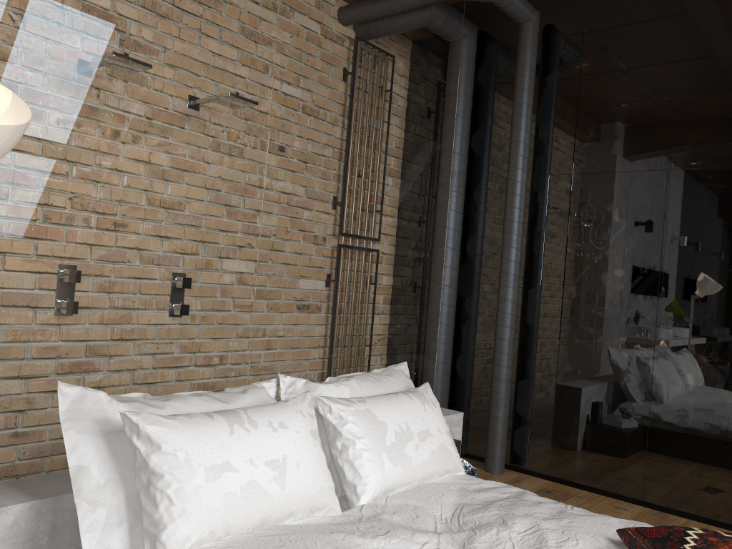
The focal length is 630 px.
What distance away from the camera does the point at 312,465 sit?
205cm

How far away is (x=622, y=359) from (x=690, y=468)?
27.6 inches

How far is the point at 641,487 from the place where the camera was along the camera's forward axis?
149 inches

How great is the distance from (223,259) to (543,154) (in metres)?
2.65

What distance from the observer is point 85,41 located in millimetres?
2024

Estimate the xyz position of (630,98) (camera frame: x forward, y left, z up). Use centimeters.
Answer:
(397, -165, 110)

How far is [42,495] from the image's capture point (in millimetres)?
1823

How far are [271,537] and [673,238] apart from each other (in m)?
3.03

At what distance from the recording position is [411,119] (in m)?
3.39

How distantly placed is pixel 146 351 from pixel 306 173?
1046 mm

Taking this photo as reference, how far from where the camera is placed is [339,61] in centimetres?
293

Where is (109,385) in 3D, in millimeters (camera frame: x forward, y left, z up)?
(2152, 870, -377)

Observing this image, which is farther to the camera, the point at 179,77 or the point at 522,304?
the point at 522,304

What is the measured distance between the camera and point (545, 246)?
14.0 feet

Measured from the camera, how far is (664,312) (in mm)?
3766

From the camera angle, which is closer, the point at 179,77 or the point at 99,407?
the point at 99,407

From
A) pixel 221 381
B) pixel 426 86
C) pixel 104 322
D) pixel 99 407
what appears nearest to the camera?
pixel 99 407

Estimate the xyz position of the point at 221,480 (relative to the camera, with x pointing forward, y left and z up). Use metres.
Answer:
(1.77, 0.41, -0.58)

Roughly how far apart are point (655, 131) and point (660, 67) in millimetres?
389

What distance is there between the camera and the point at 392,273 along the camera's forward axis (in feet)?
10.9

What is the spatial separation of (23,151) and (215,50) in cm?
83

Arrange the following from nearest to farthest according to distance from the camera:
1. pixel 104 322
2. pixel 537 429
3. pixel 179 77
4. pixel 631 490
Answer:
pixel 104 322 → pixel 179 77 → pixel 631 490 → pixel 537 429

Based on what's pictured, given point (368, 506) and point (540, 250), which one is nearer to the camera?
point (368, 506)
